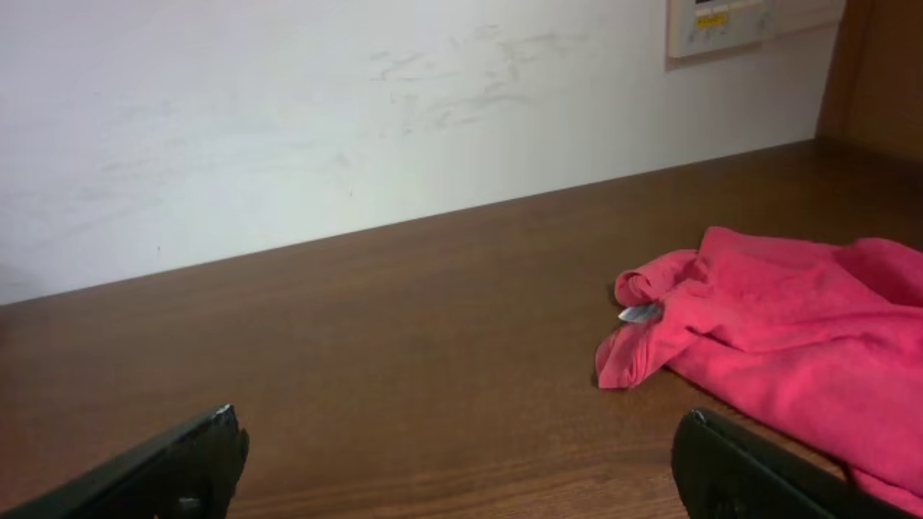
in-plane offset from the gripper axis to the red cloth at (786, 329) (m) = 0.217 right, then 0.099 down
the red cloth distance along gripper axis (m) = 0.190
